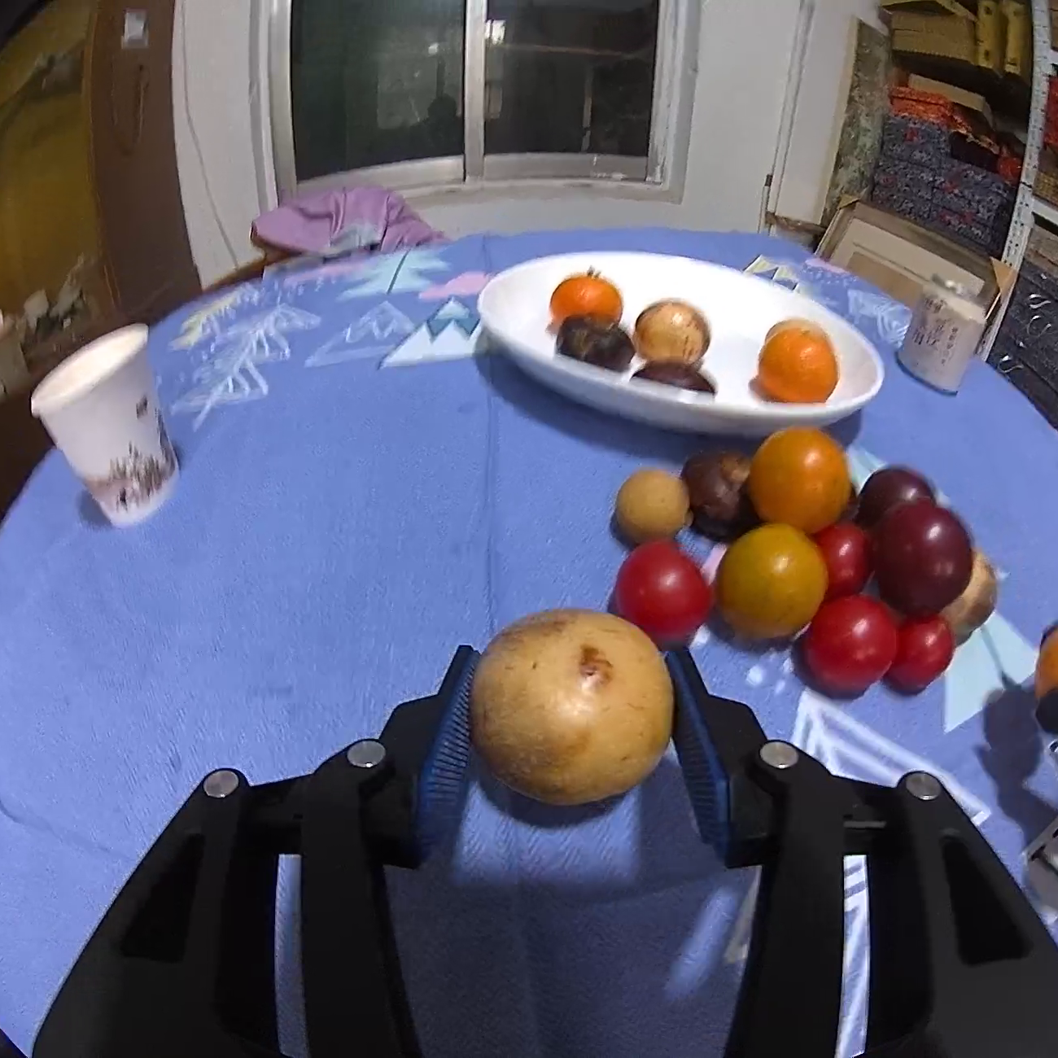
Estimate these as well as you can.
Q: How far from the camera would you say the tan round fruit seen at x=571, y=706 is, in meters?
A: About 0.091 m
